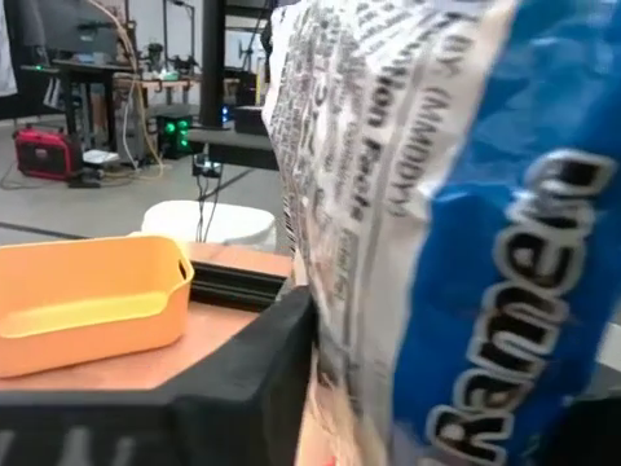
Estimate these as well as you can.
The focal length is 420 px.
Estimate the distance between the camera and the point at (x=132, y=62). 3.99 m
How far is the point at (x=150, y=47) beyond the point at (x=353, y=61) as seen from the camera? 4.59 m
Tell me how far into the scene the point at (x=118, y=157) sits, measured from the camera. 3.91 m
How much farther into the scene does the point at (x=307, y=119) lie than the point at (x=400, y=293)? 0.03 m
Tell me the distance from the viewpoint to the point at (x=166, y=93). 4.95 m
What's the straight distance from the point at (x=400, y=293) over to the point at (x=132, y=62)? 4.55 m
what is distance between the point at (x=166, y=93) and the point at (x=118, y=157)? 1.39 m
